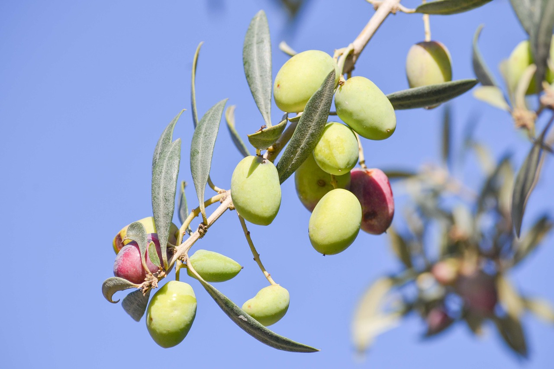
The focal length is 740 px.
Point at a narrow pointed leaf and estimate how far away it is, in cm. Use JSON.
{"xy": [251, 322], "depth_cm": 23.8}
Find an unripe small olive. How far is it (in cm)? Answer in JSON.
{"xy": [256, 190], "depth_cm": 22.5}
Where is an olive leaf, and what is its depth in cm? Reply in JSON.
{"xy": [165, 193], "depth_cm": 25.2}
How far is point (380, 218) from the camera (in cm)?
28.0
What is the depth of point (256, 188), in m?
0.226
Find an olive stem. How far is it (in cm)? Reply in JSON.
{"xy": [254, 251], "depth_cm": 25.2}
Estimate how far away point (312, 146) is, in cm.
23.9
